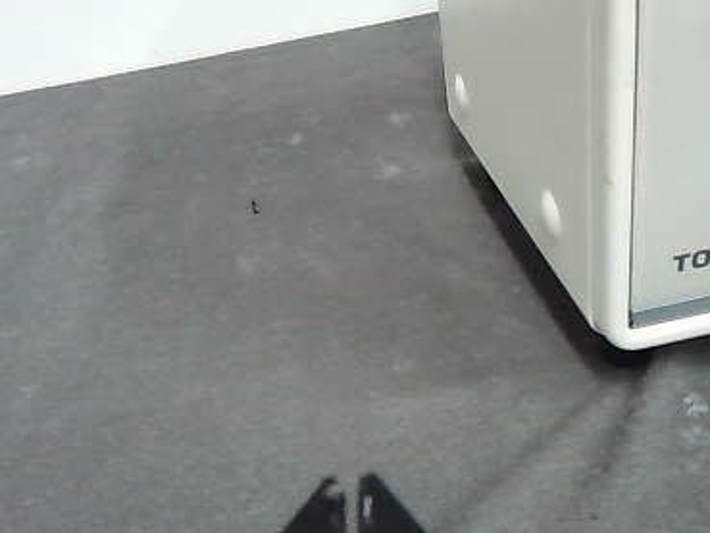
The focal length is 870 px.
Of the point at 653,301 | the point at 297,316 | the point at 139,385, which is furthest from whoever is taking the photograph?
the point at 297,316

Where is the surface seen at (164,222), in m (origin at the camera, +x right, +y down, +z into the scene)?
(-0.102, -0.024, 0.466)

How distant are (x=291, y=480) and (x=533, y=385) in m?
0.09

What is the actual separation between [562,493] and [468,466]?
1.24 inches

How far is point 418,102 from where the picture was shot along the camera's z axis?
0.55m

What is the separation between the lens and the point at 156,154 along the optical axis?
54.6cm

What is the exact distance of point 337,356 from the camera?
34.4 cm

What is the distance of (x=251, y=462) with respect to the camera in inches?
11.81

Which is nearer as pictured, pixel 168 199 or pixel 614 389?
pixel 614 389

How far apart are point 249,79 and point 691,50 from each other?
44.8 centimetres

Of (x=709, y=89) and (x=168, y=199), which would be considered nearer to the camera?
(x=709, y=89)

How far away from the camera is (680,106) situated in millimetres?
237

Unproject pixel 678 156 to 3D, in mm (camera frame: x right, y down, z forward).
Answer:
(90, -31, 246)

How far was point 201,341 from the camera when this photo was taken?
14.45 inches

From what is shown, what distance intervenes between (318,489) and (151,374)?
0.338ft

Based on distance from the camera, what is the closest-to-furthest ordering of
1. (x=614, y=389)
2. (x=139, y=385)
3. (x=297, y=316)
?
(x=614, y=389) → (x=139, y=385) → (x=297, y=316)

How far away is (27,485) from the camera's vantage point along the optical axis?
30.7 centimetres

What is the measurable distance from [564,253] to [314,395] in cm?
10.5

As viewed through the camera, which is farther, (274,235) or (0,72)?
(0,72)

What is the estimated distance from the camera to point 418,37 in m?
0.66

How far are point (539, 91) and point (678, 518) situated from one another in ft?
0.46

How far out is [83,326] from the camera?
39.1cm

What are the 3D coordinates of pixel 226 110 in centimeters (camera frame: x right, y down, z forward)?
(-8.7, -10.5, 59.2)
